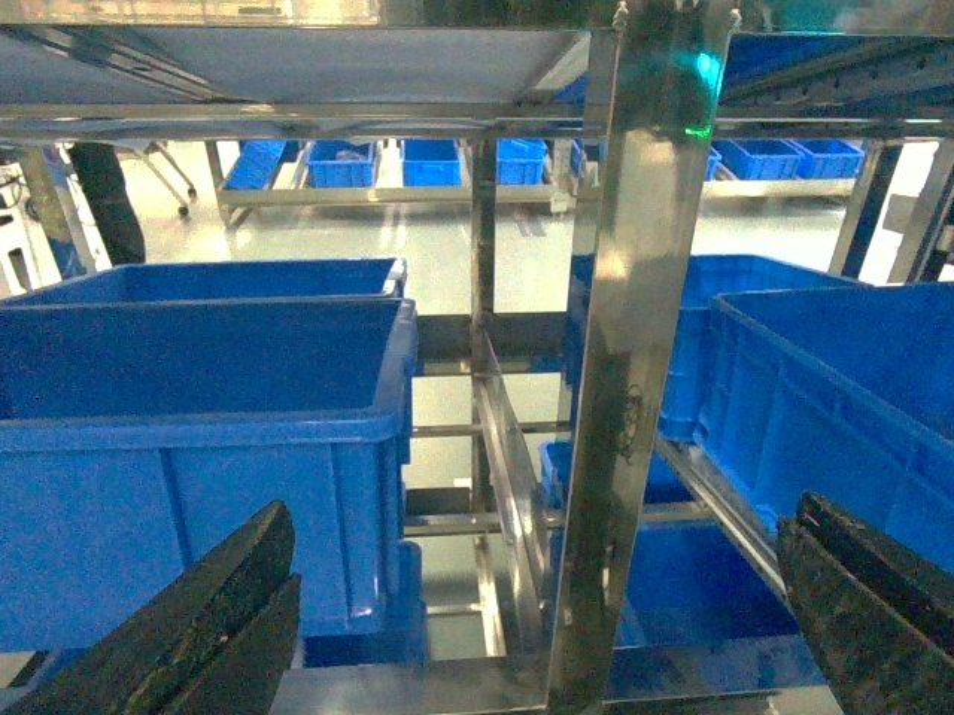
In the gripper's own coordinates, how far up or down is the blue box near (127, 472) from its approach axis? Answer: 6.5 in down
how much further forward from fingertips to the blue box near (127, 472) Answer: about 8.1 in
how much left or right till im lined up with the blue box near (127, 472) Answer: 8.9 in to the left
